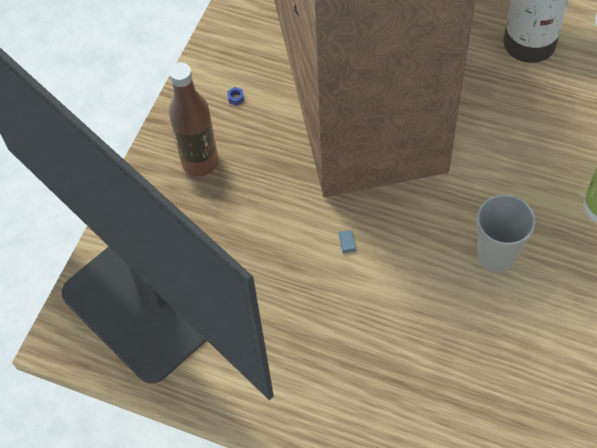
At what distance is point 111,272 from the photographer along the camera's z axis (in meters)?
1.604

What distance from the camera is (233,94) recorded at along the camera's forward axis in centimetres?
176.6

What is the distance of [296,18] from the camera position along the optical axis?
1.664m

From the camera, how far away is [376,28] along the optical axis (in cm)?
133.7

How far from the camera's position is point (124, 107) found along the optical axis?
2883 mm

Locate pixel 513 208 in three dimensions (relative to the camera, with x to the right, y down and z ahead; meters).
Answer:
(0.309, -0.022, 1.542)

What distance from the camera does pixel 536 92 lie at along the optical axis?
5.727ft

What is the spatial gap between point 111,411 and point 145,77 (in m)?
0.952

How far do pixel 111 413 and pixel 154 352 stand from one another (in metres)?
0.981

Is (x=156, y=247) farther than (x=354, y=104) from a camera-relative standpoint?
No

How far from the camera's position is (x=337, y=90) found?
1431 mm

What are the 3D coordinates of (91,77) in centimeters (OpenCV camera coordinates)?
(-56.6, -40.0, 293.8)

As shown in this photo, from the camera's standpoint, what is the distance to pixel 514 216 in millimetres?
1552

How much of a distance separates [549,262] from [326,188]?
1.155 feet

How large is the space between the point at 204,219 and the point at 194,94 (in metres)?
0.210

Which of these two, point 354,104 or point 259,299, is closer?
point 354,104

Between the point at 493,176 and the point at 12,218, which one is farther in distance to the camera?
the point at 12,218
